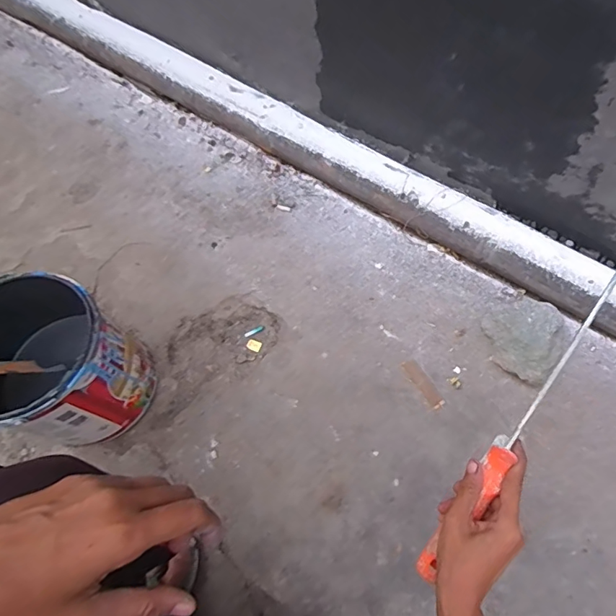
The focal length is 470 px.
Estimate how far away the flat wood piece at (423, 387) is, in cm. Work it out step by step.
Edges: (405, 361), (440, 407)
Physical size ≈ 8.9 cm
Size in pixels = sqrt((440 - 405)^2 + (407 - 361)^2) = 58 px
Distance = focal length * physical size / size in pixels = 470 * 8.9 / 58 = 72.1 cm
